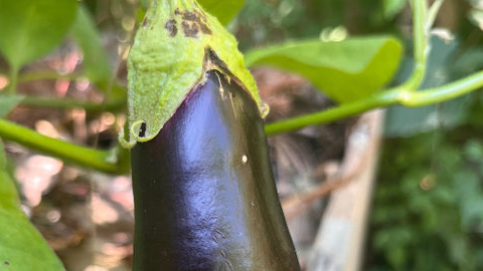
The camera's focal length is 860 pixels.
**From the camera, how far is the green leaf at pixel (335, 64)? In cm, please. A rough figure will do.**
47 cm

